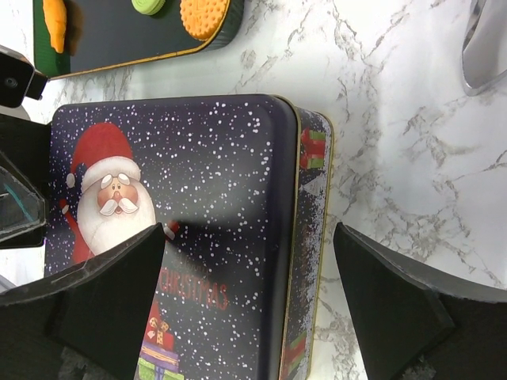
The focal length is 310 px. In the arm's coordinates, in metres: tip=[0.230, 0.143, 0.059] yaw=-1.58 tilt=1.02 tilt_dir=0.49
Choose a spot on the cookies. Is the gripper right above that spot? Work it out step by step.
Cookies: pixel (204, 14)
Spot straight below the gripper: (247, 233)
Error right in the image ~ -0.057 m
Error up in the image ~ 0.137 m
Image right, in the arm's axes = (cos(yaw), sin(yaw)) = (cos(-1.58), sin(-1.58)) = (-0.009, -1.000)
Image up, in the arm's axes = (-sin(yaw), cos(yaw)) = (1.000, -0.009)
Move = error right * image right + error up * image up = -0.057 * (-0.009, -1.000) + 0.137 * (1.000, -0.009) = (0.138, 0.056) m
Target = tip + move = (0.230, 0.143) + (0.138, 0.056) = (0.368, 0.199) m
Distance to move = sqrt(0.138**2 + 0.056**2) = 0.149 m
Lined up (within 0.02 m)? 0.149 >= 0.02, so no
